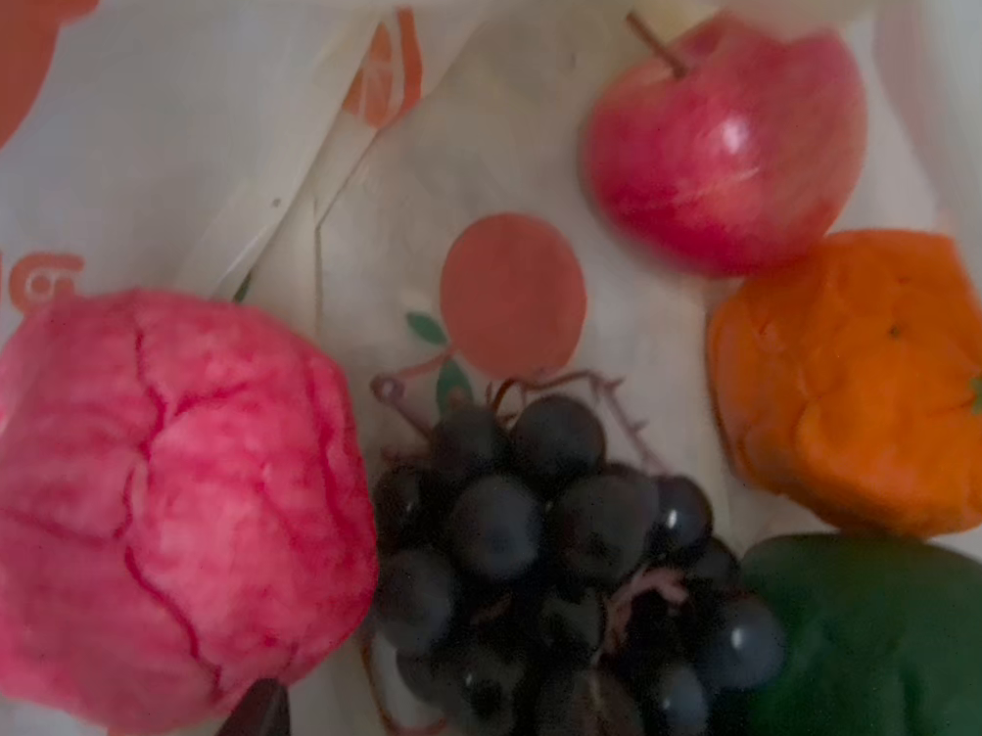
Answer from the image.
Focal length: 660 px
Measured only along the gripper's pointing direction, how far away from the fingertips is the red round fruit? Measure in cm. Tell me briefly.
9.9 centimeters forward.
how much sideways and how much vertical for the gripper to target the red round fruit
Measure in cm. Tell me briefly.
The move is 7.2 centimeters right and 5.3 centimeters up.
